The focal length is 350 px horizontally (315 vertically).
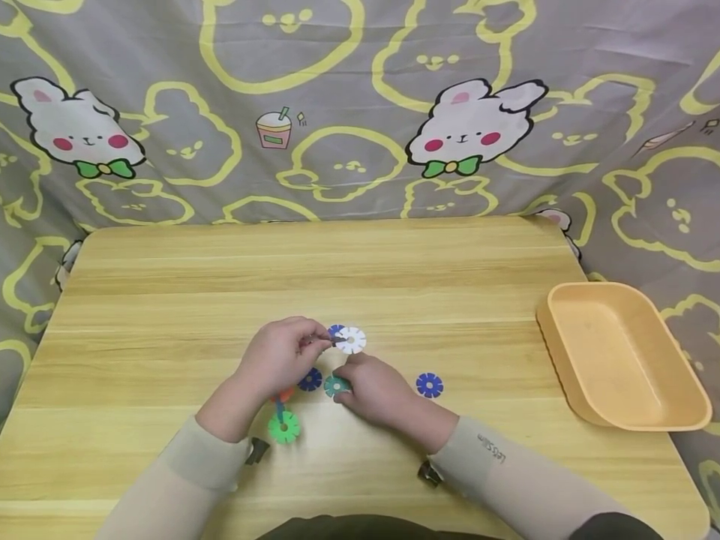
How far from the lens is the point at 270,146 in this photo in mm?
560

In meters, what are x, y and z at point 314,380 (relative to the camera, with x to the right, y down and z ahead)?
(-0.074, 0.201, 0.564)

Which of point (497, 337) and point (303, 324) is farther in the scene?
point (497, 337)

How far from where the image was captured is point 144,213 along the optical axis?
0.670 meters

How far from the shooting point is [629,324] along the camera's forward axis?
646mm

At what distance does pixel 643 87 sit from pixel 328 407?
2.181ft

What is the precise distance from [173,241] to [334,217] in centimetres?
34.5

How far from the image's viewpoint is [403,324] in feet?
2.055

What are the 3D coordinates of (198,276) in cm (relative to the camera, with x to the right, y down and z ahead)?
(-31.6, 1.5, 64.9)

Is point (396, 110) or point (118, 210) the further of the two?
point (118, 210)

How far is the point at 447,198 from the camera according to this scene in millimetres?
730

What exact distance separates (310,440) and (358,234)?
0.433 m

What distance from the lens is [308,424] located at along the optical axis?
0.527m

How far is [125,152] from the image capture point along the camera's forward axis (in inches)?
20.98

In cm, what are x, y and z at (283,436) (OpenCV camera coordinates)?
(-9.8, 23.6, 43.7)

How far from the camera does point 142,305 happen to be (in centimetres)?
60.2

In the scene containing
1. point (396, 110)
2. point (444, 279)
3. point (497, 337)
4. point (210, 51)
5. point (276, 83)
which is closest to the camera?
point (210, 51)

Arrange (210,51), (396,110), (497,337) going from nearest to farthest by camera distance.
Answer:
(210,51), (396,110), (497,337)

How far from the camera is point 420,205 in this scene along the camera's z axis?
2.432 feet

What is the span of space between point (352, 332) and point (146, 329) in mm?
380

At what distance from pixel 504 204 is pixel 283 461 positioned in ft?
2.161

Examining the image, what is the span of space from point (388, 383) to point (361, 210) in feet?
1.313

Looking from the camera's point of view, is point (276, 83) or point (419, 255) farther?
point (419, 255)
